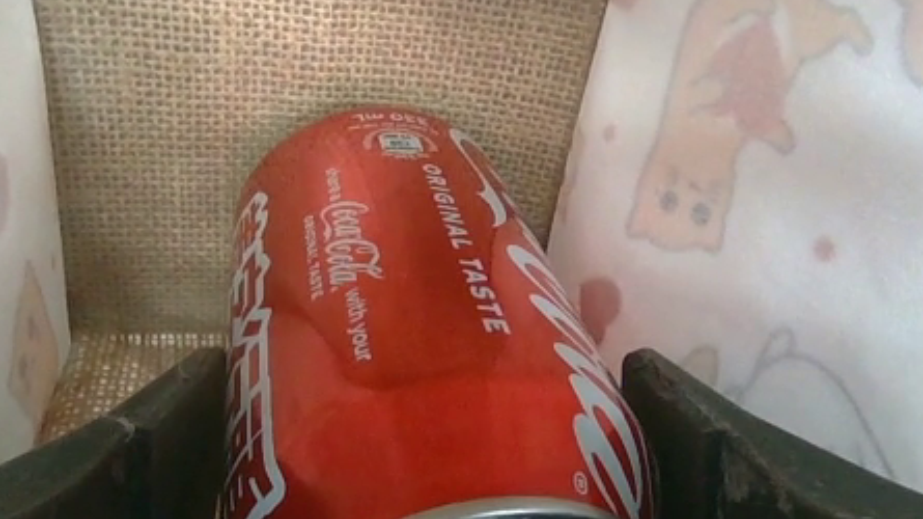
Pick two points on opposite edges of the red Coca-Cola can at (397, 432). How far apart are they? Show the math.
Real size ≈ 5.9 cm
Endpoints: (231, 450), (627, 409)
Apparent size = sqrt((627 - 231)^2 + (450 - 409)^2) = 398 px
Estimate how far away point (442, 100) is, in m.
0.186
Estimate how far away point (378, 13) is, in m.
0.171
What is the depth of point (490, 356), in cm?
11.9
